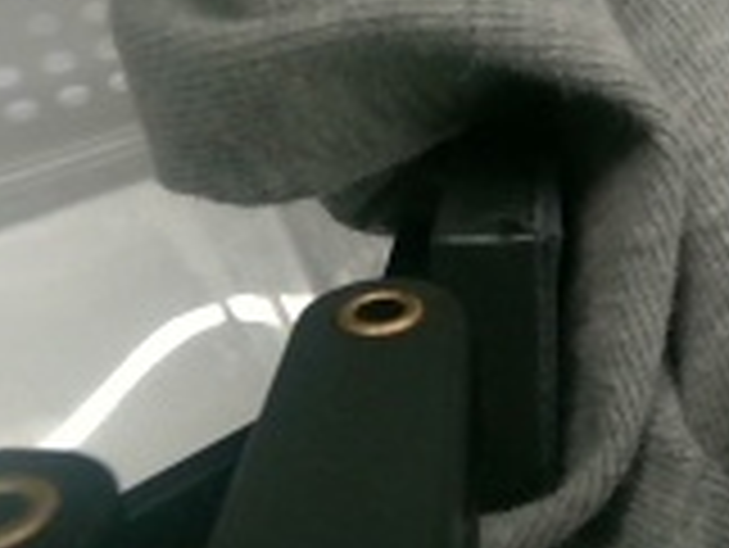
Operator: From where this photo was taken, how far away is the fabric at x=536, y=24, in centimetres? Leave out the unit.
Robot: 8.4
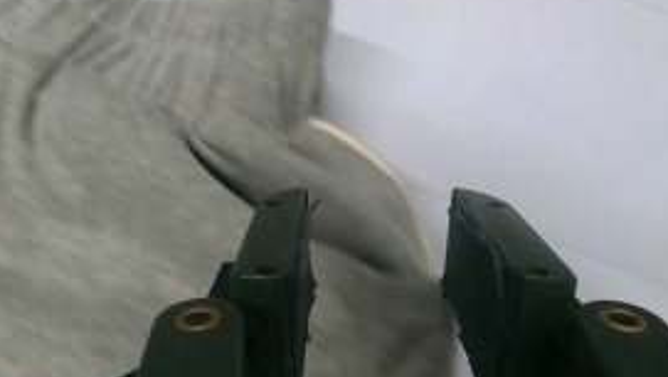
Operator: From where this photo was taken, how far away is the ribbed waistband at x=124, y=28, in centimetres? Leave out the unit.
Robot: 18.1
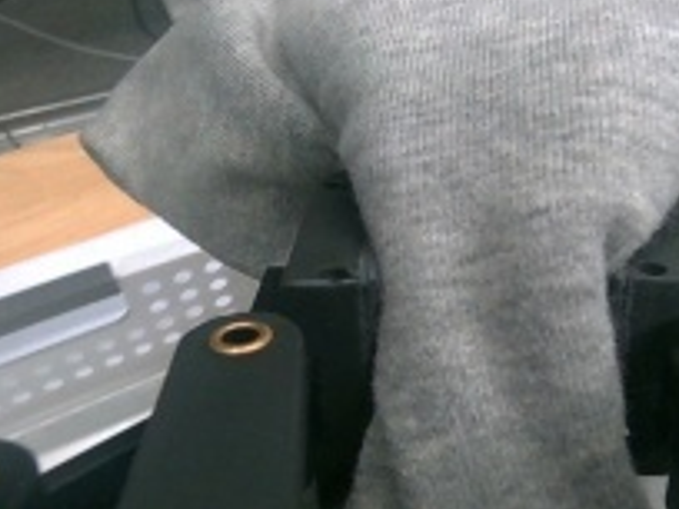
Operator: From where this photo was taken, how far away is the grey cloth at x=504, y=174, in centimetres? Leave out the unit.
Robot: 8.2
